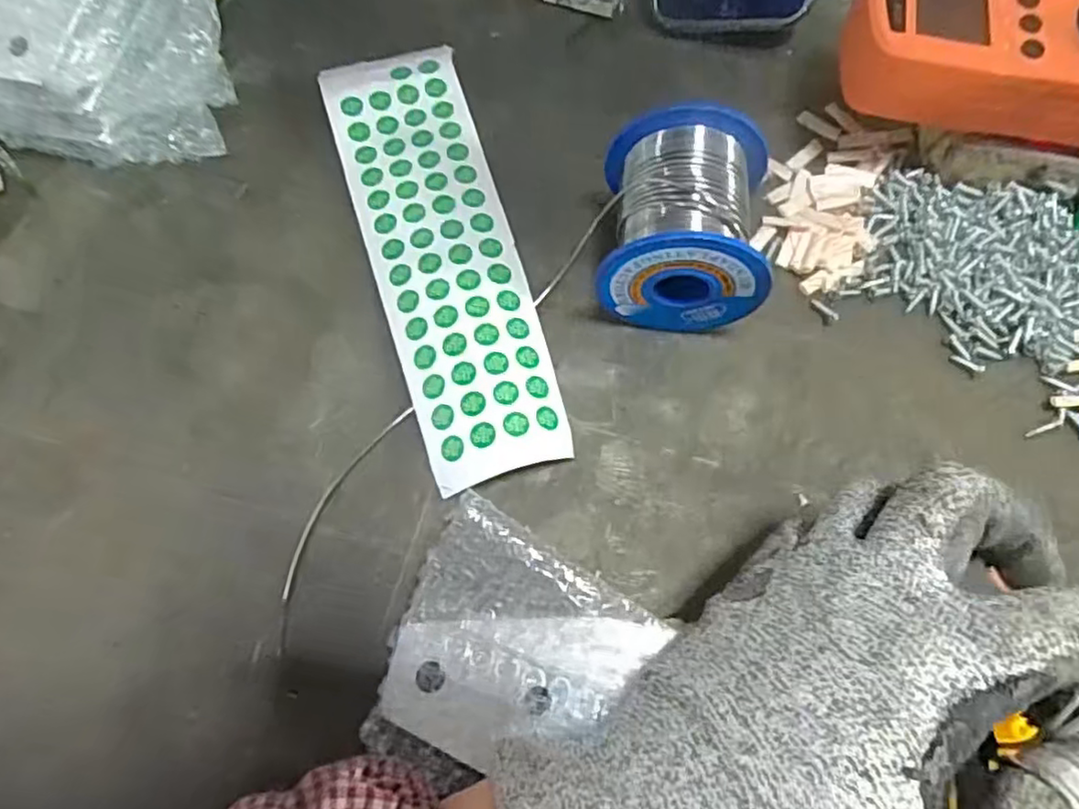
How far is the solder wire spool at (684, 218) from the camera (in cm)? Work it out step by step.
Opposite edges: (684, 104), (684, 333)
Real size ≈ 9.2 cm
Apparent size = 333 - 104 = 229 px
Focal length ≈ 660 px
Depth = focal length · real size / apparent size = 660 · 9.2 / 229 = 26.5 cm
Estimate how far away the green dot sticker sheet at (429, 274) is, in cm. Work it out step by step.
Opposite edges: (383, 59), (506, 474)
Real size ≈ 18.3 cm
Apparent size = √((506 - 383)² + (474 - 59)²) = 433 px
Depth = focal length · real size / apparent size = 660 · 18.3 / 433 = 27.9 cm
